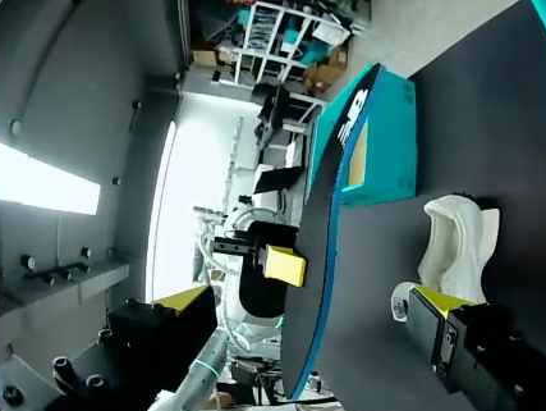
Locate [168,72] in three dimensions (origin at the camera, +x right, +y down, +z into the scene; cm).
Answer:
(-217.0, -256.2, 458.9)

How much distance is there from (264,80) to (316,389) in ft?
16.321

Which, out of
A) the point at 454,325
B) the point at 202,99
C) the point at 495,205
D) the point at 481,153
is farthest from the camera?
the point at 202,99

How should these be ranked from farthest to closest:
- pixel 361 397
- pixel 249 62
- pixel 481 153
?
pixel 249 62 → pixel 361 397 → pixel 481 153

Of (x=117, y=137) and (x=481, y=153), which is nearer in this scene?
(x=481, y=153)

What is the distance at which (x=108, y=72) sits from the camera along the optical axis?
10.188 ft

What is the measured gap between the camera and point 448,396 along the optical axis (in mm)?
316

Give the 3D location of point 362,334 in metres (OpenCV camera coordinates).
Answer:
(0.237, 0.366, 0.660)

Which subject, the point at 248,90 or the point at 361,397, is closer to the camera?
the point at 361,397

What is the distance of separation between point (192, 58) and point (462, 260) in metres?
5.672

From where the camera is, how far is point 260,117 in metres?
3.992

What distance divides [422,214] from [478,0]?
1.680 meters

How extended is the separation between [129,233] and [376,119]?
5093 mm

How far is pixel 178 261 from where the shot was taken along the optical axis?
470.3cm

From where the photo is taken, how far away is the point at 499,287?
28.6 centimetres

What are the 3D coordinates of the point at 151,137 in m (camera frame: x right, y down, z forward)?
(-2.375, -1.252, 4.699)

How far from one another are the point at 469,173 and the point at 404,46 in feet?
6.913

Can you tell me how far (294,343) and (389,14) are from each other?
10.077 ft

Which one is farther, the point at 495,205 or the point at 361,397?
the point at 361,397

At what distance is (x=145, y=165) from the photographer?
466.9 centimetres

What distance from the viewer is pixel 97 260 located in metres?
3.947

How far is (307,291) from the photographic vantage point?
172 mm

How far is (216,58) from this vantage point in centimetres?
438.1
